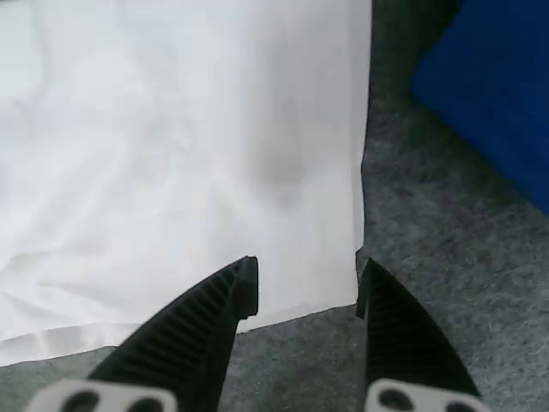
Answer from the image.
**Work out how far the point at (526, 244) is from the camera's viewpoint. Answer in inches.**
The point at (526, 244) has a depth from the camera of 6.2 inches.

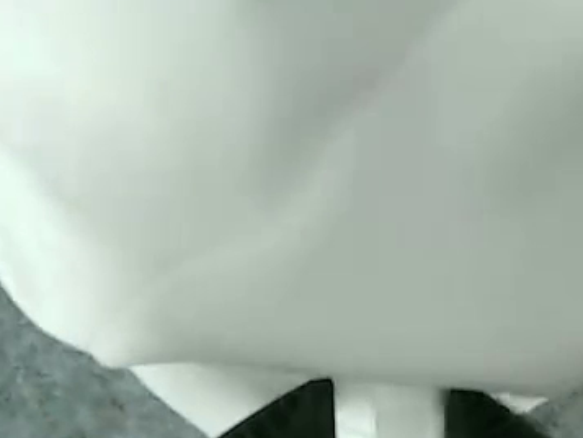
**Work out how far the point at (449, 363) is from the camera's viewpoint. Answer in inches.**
The point at (449, 363) has a depth from the camera of 5.0 inches.

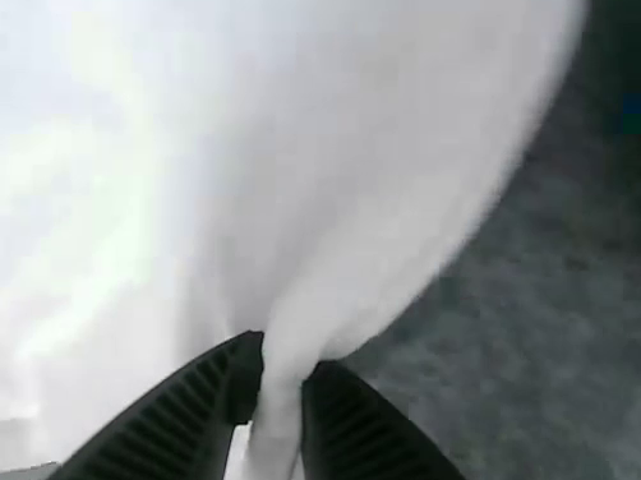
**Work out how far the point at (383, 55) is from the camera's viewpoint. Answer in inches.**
The point at (383, 55) has a depth from the camera of 4.9 inches.

